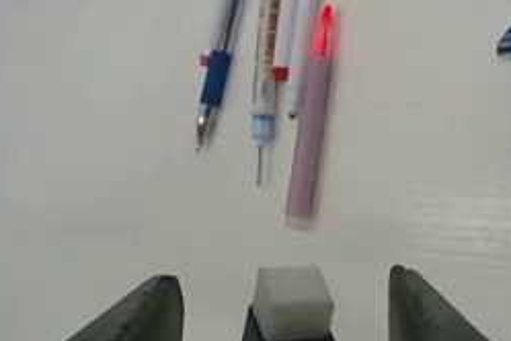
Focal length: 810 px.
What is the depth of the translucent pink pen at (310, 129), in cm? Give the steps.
Actual size ~ 10.4 cm
Opposite edges: (298, 228), (326, 7)
Size in the image = sqrt((326 - 298)**2 + (228 - 7)**2) = 223 px
Distance = focal length * actual size / size in the image = 810 * 10.4 / 223 = 37.8 cm
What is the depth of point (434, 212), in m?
0.328
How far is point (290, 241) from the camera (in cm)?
37.6
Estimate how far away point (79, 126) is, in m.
0.510
